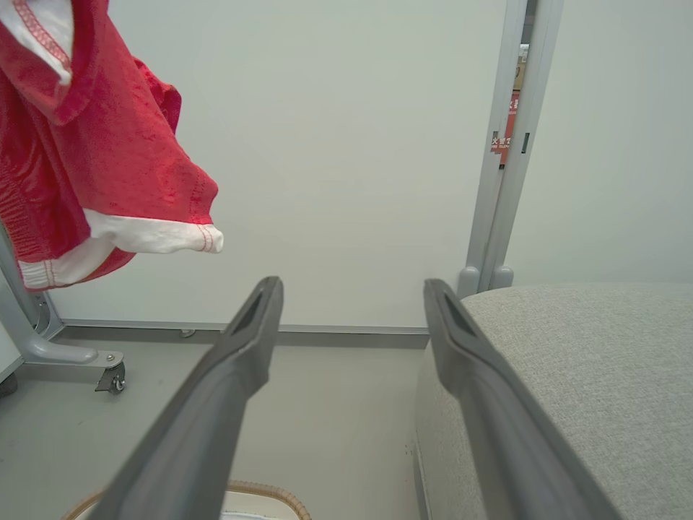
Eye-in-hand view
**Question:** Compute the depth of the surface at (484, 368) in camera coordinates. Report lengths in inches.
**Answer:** about 2.9 inches

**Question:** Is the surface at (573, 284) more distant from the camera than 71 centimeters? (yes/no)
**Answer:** no

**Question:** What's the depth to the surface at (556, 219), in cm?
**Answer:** about 71.0 centimeters

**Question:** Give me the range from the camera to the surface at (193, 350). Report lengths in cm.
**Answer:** about 90.3 centimeters

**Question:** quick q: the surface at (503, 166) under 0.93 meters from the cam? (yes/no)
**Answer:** yes

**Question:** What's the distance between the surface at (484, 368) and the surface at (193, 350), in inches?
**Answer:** about 37.8 inches

